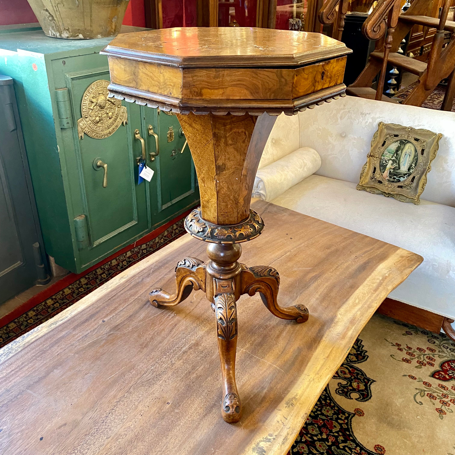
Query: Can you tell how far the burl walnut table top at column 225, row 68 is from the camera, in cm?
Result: 112.0
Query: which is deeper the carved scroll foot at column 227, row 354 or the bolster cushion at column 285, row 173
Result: bolster cushion
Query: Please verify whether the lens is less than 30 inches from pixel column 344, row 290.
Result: no
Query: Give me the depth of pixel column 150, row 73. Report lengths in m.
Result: 1.175
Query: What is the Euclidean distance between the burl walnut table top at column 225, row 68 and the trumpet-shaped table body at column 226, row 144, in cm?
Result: 18.3
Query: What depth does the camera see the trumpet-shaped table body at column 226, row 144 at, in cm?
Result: 126.6
